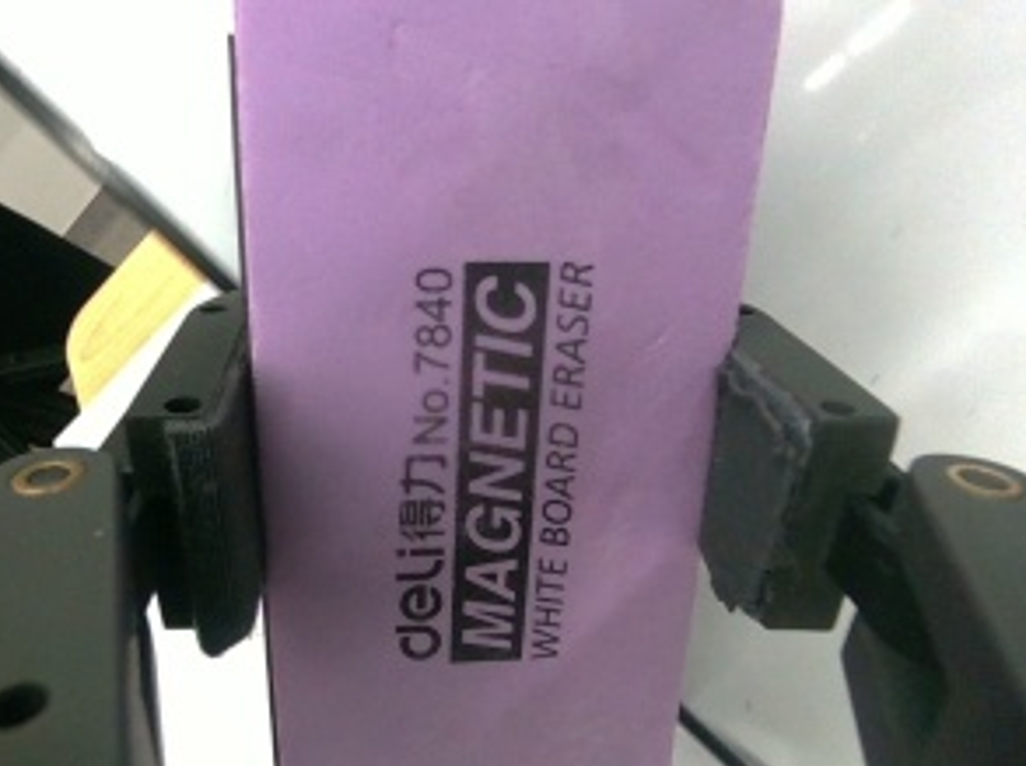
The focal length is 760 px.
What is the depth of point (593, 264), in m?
0.086
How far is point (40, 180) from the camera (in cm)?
151.7
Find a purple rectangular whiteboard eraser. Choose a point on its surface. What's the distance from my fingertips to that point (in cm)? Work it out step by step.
Where the fingertips would meet: at (454, 387), depth ~ 10.8 cm
Purple rectangular whiteboard eraser: at (498, 148), depth ~ 8.2 cm
Forward = object depth - fingertip depth = 8.2 - 10.8 = -2.6 cm
Right of the fingertips ~ 0.4 cm
Down from the fingertips ~ -2.5 cm
Straight-line distance = sqrt(forward**2 + right**2 + down**2) = sqrt((-2.6)**2 + 0.4**2 + (-2.5)**2) = 3.6 cm
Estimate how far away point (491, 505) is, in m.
0.093
